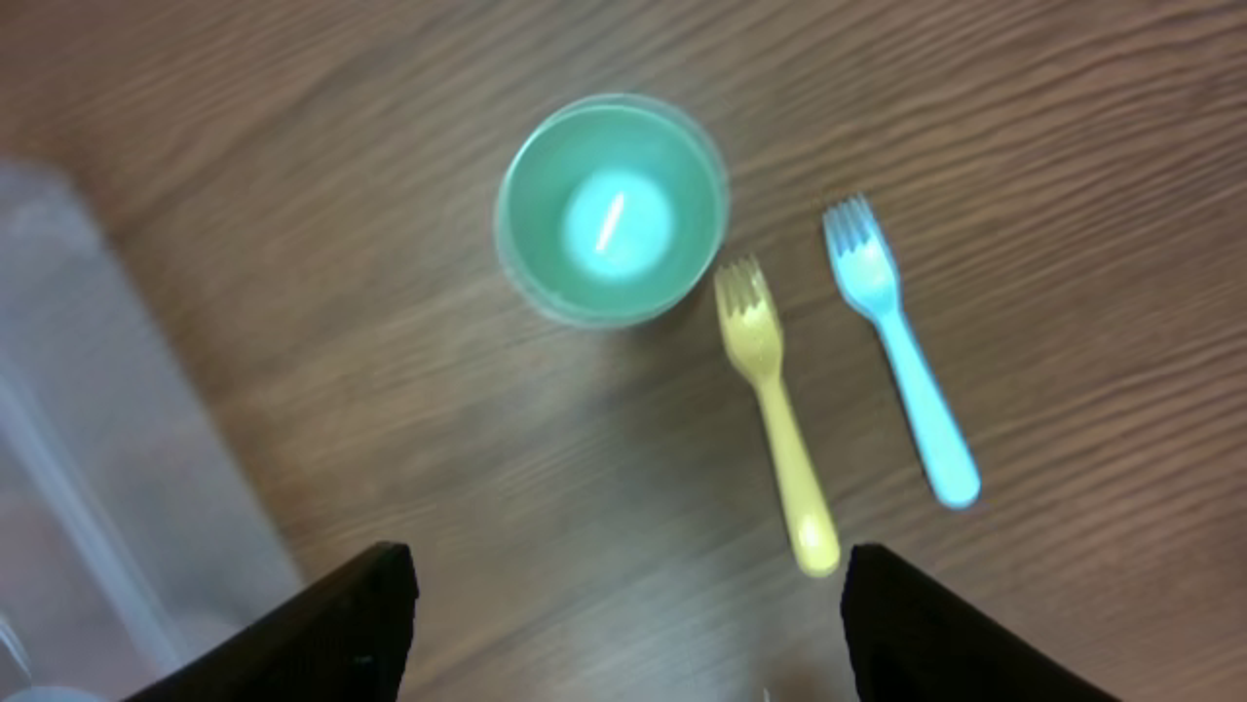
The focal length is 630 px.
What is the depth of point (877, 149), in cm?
29.1
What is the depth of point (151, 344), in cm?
31.2
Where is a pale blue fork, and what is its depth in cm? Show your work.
Location: (864, 266)
Opposite edges: (837, 206), (966, 507)
Size in pixels = sqrt((966 - 837)**2 + (507 - 206)**2) = 327 px
Real size ~ 15.8 cm
Distance = focal length * real size / size in pixels = 630 * 15.8 / 327 = 30.4 cm
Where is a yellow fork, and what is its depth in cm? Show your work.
Location: (747, 309)
Opposite edges: (733, 264), (816, 575)
Size in pixels = sqrt((816 - 733)**2 + (575 - 264)**2) = 322 px
Real size ~ 15.8 cm
Distance = focal length * real size / size in pixels = 630 * 15.8 / 322 = 30.9 cm
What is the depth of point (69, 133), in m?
0.30
